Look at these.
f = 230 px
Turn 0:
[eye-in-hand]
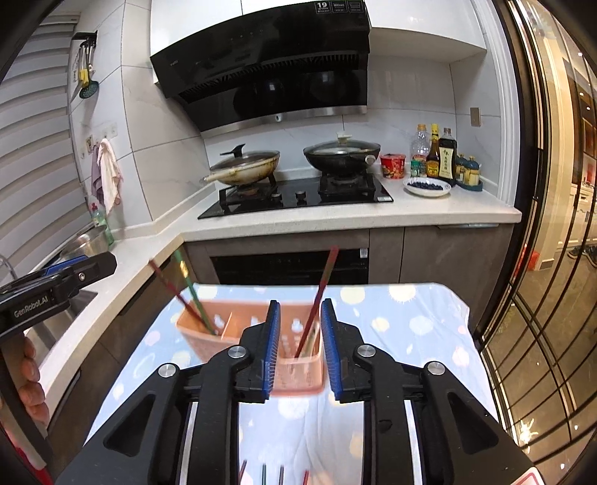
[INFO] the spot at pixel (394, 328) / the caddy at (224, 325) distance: 296 mm
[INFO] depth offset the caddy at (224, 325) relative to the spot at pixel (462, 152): -626 mm
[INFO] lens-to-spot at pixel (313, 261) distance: 807 mm
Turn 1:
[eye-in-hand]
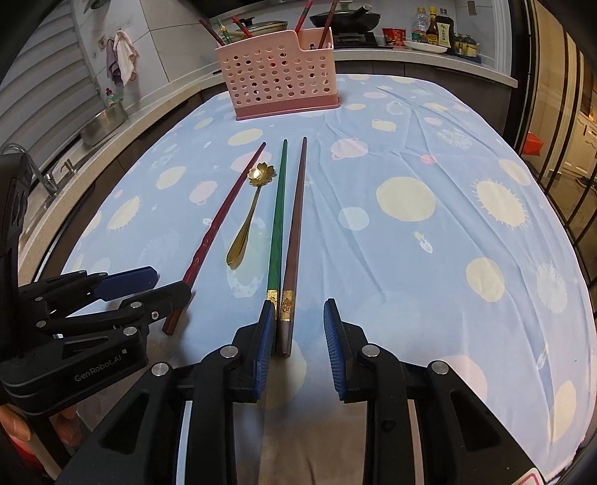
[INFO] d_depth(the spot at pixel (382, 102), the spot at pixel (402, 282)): 185 mm
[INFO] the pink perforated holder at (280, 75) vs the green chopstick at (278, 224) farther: the pink perforated holder
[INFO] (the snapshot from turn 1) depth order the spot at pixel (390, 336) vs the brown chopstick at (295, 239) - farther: the brown chopstick at (295, 239)
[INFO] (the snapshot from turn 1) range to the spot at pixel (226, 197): 215 mm
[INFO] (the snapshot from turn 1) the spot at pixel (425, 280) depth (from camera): 131 mm
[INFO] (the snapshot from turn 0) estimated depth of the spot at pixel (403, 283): 808 mm
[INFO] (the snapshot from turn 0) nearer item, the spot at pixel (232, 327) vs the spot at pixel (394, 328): the spot at pixel (232, 327)
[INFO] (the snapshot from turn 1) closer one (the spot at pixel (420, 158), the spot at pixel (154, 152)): the spot at pixel (420, 158)
